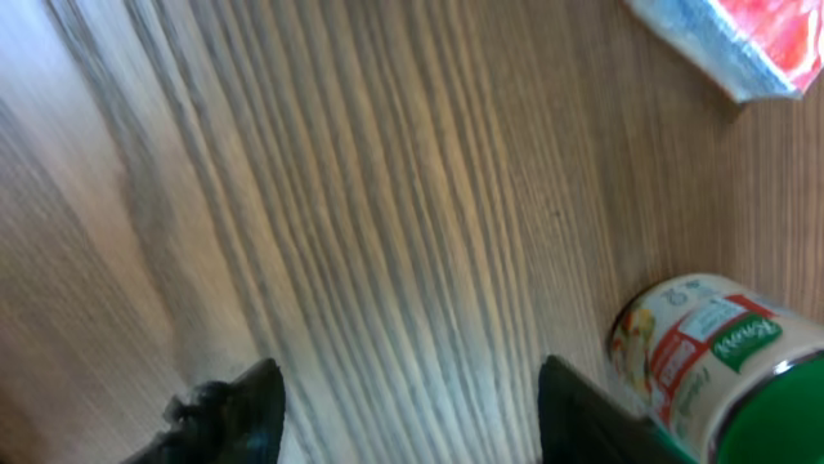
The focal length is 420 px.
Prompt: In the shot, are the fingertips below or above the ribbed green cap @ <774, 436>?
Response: Above

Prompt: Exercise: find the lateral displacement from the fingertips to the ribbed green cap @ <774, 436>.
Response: Right by 105 mm

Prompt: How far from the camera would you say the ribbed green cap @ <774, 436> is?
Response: About 119 mm

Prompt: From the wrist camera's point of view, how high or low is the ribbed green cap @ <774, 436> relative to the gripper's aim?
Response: Down by 33 mm

